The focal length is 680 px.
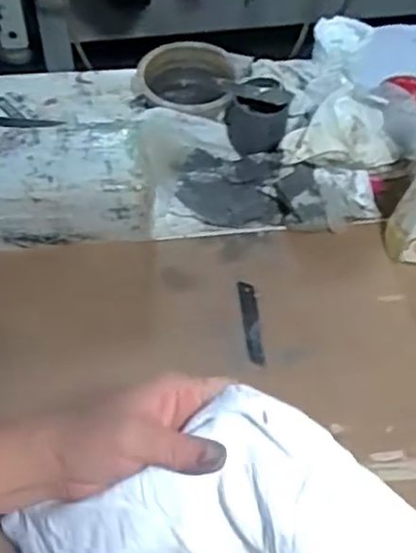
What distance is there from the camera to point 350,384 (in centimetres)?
65.3

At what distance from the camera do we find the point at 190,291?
718mm

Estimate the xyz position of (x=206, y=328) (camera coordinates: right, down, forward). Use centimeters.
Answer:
(-0.1, 5.3, 68.9)

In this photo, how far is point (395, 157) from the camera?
0.805 meters

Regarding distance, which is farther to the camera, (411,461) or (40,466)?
(411,461)

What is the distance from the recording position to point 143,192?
70.9 cm

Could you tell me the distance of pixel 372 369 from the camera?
665 millimetres

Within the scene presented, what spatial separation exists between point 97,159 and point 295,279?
23.9 cm

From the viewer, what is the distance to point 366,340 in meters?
0.684

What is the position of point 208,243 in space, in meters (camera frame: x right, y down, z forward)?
(0.000, -0.036, 0.766)

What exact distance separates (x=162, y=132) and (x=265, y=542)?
0.585 m

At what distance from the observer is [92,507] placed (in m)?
0.387

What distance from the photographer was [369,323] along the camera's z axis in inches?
27.39

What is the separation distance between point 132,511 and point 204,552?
0.182 ft

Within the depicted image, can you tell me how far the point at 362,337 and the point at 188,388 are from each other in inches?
13.41

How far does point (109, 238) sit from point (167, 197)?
0.111 meters

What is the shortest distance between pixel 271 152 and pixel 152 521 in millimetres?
535

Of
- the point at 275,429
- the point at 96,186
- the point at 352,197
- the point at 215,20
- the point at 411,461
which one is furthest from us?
the point at 215,20

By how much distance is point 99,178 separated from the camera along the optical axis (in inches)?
27.18

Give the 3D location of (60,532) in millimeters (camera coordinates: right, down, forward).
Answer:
(-94, 163, 421)

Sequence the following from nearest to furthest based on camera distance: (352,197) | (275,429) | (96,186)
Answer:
1. (275,429)
2. (96,186)
3. (352,197)

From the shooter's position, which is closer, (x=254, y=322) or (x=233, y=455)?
(x=233, y=455)
